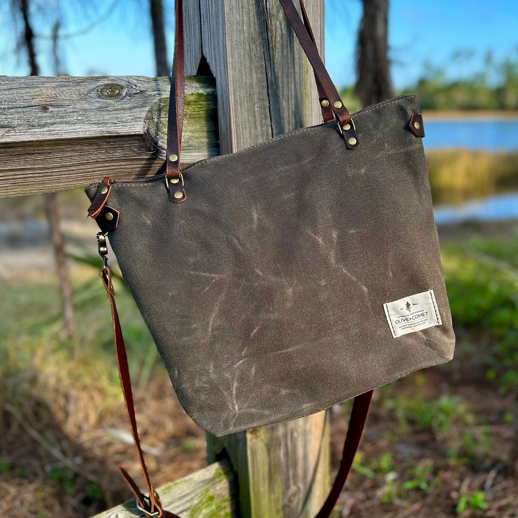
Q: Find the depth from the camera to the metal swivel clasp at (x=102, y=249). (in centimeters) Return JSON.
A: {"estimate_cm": 71.2}
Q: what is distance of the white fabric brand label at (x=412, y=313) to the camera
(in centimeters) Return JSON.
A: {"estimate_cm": 76.7}
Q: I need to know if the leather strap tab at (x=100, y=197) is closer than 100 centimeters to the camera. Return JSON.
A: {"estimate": true}
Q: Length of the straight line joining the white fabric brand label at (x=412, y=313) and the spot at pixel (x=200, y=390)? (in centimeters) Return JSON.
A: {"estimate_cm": 24.9}
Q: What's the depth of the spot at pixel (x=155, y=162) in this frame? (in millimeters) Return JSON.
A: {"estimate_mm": 777}
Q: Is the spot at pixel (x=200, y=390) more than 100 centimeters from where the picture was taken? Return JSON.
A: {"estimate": false}
